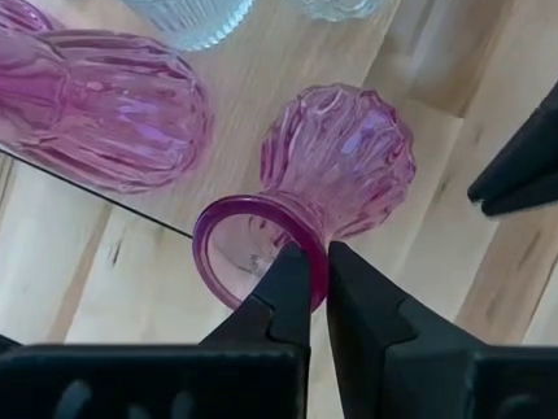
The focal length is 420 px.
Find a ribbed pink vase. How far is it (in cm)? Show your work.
Position in the image: (336, 153)
Endpoints: (224, 303), (384, 102)
Span in the image = √((384 − 224)² + (303 − 102)²) = 257 px
Real span ≈ 8.9 cm
Depth = focal length × real span ÷ span in the image = 420 × 8.9 ÷ 257 = 14.5 cm
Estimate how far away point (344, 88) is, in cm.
15.1
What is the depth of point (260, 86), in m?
0.206
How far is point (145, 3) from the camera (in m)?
0.138
